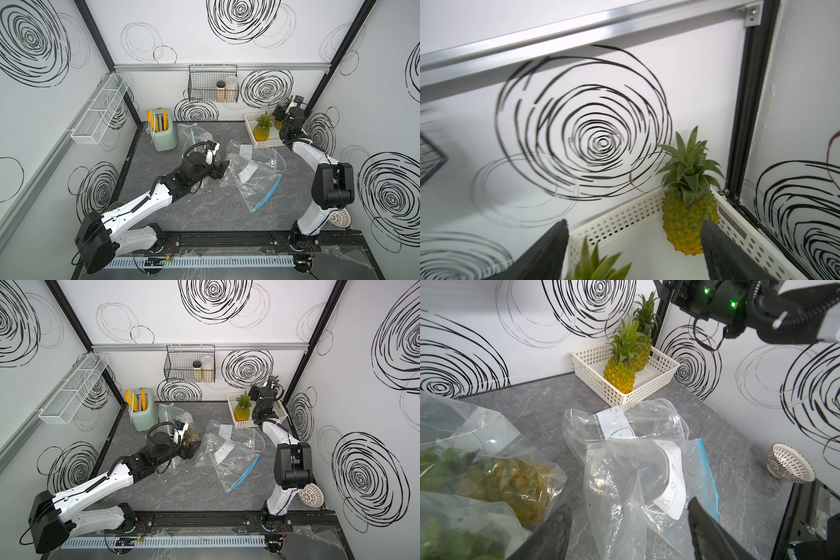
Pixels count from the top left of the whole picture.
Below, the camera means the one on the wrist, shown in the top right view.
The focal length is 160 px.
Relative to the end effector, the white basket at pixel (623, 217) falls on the left.
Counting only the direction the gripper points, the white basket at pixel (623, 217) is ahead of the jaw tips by 0.20 m.
